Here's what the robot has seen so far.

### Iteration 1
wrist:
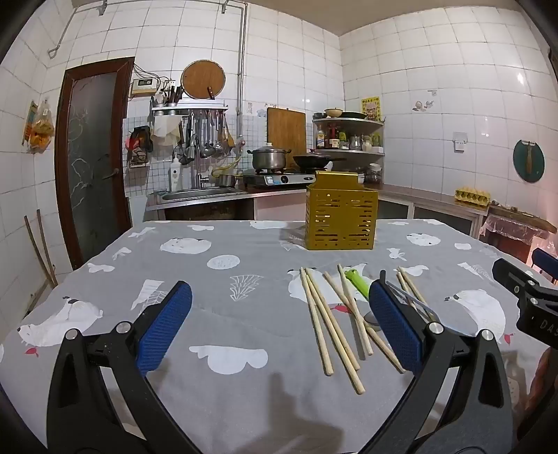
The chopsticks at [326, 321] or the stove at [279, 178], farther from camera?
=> stove
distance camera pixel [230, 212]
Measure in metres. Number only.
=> 1.28
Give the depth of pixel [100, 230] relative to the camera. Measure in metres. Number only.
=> 1.22

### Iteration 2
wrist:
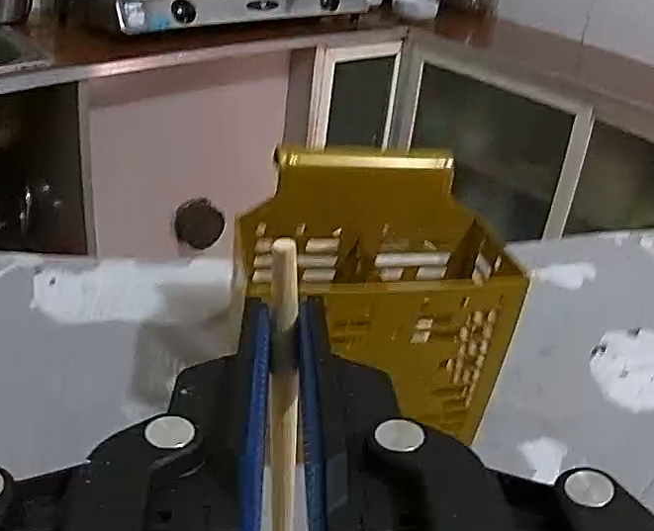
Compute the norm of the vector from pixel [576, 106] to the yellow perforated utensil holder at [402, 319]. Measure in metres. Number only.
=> 1.16
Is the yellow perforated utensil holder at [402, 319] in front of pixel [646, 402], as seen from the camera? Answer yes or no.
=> yes

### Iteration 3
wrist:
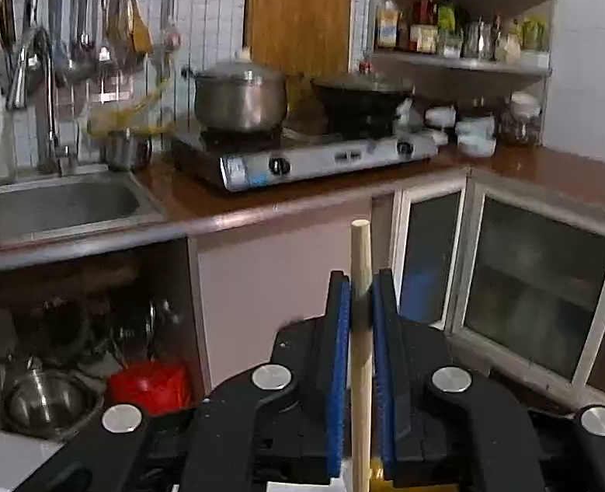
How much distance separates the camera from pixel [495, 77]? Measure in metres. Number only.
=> 1.78
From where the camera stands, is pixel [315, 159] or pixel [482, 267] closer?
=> pixel [315, 159]
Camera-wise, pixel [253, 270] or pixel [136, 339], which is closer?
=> pixel [253, 270]

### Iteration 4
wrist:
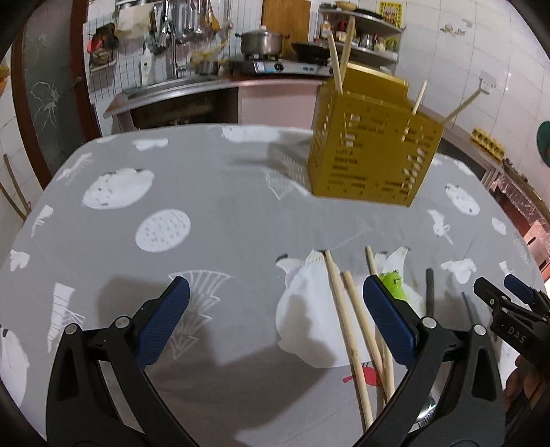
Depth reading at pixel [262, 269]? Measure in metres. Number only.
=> 0.18
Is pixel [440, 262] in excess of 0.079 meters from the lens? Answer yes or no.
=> yes
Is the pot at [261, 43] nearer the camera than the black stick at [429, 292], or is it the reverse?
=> black stick
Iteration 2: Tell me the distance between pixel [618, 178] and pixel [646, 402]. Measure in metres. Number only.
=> 1.03
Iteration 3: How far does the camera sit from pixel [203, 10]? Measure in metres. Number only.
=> 1.34
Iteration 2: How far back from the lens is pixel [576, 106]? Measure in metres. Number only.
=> 1.27
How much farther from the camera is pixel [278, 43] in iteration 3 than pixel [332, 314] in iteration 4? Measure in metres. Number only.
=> 1.35
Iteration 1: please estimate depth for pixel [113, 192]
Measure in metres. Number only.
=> 1.23
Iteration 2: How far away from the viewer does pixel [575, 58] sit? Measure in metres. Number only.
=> 1.48
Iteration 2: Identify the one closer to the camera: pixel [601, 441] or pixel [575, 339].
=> pixel [601, 441]
